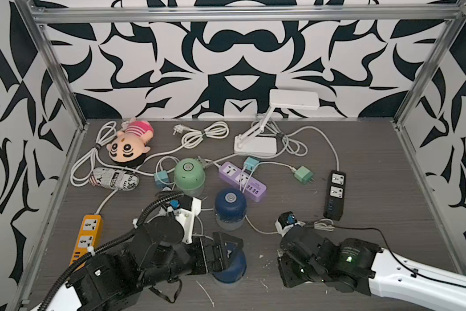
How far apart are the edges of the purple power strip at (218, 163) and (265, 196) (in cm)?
18.1
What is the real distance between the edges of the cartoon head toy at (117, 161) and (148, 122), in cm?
17.1
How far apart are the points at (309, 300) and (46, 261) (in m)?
0.70
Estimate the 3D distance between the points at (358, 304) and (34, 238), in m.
0.91
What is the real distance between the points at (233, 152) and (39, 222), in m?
0.63
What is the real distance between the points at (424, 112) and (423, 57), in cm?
18.2
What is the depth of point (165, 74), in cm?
111.7
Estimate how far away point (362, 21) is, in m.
0.98
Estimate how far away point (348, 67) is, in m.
1.11
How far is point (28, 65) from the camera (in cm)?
96.3
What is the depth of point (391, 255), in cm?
53.5
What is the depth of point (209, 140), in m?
1.16
